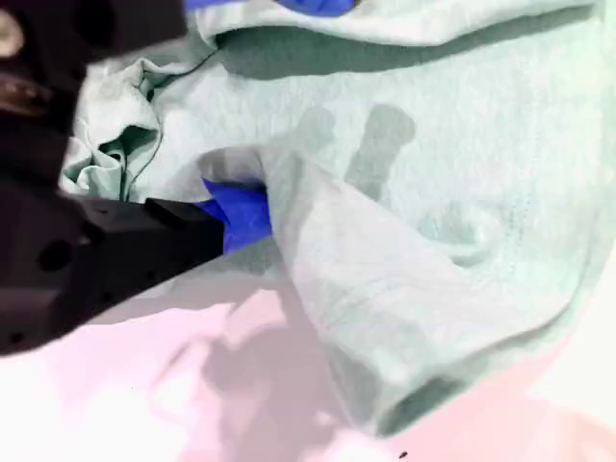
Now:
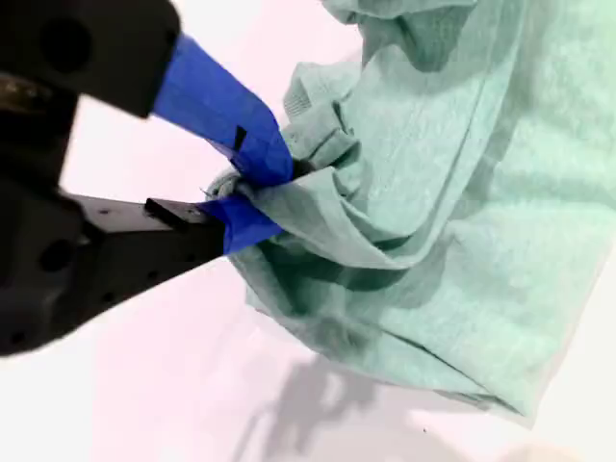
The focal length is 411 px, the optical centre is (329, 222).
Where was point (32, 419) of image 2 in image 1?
out of view
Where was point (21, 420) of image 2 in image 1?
out of view
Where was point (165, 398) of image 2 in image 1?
out of view
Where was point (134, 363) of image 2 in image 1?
out of view
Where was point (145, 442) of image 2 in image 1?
out of view
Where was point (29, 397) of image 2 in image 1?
out of view
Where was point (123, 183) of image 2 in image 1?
out of view
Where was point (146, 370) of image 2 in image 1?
out of view
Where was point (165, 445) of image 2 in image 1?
out of view
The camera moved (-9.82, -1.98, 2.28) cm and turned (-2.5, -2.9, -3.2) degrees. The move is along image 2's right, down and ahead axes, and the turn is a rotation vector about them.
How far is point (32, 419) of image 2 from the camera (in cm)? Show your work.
In image 1: out of view, so can't triangulate
Estimated depth ≈ 27.9 cm
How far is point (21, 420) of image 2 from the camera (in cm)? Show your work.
In image 1: out of view, so can't triangulate
Estimated depth ≈ 28.7 cm
